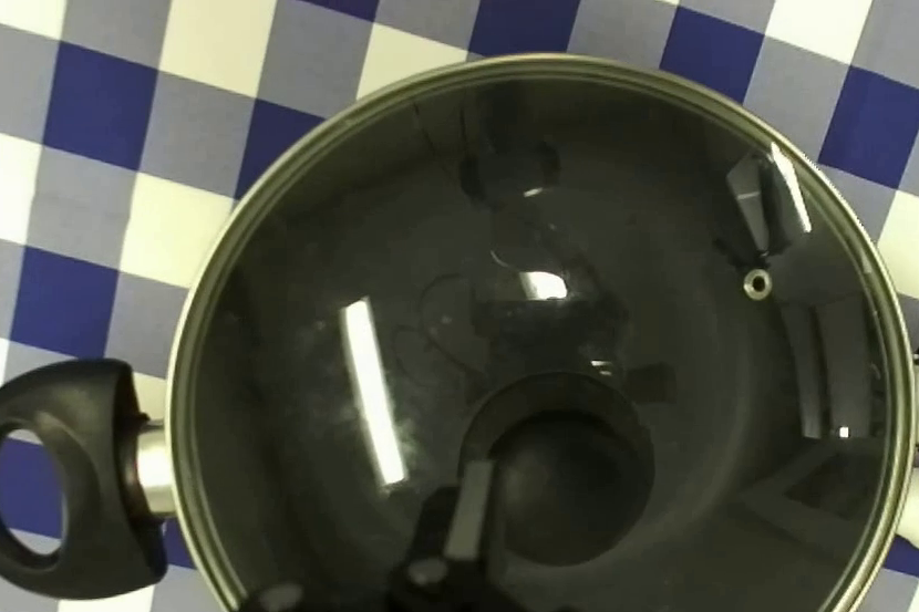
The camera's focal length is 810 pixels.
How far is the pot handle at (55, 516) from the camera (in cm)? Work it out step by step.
True size ≈ 7.8 cm
Opposite edges: (36, 370), (67, 598)
Size in the image = √((67 - 36)² + (598 - 370)²) = 230 px
Distance from the camera = focal length · true size / size in the image = 810 · 7.8 / 230 = 27.5 cm
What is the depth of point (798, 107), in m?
0.361
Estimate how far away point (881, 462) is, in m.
0.286
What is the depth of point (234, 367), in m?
0.268
